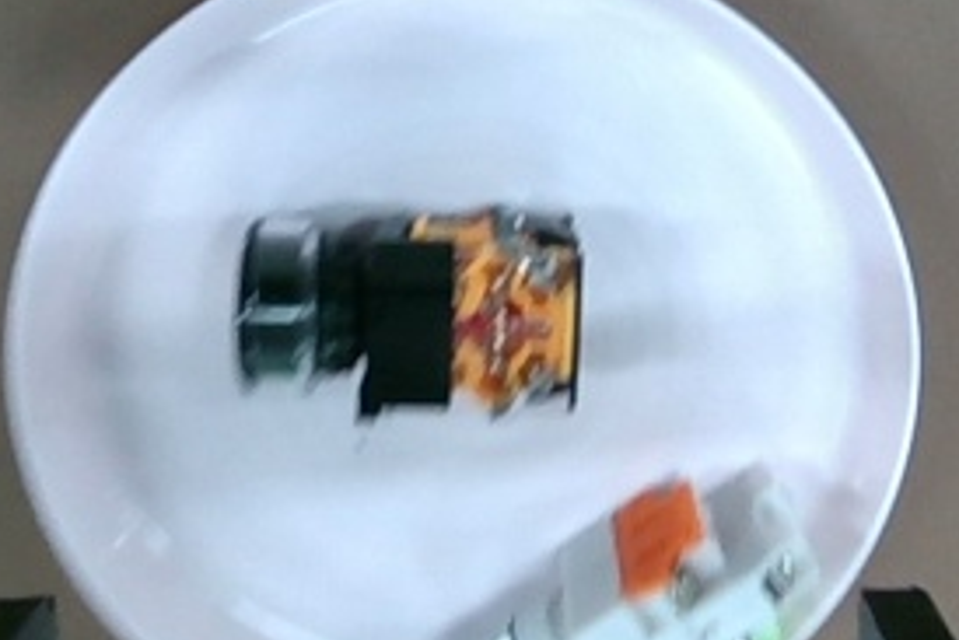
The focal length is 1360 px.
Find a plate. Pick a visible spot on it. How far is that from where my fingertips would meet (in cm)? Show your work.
Where the fingertips would meet: at (457, 617), depth ~ 16.4 cm
Plate: at (302, 557), depth ~ 29.8 cm
Ahead = object depth - fingertip depth = 29.8 - 16.4 = 13.4 cm
Right of the fingertips ~ -4.3 cm
Down from the fingertips ~ 3.6 cm
Total distance = sqrt(ahead**2 + right**2 + down**2) = sqrt(13.4**2 + (-4.3)**2 + 3.6**2) = 14.5 cm
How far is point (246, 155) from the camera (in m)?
0.276
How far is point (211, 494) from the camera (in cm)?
29.3
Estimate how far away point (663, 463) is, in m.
0.294
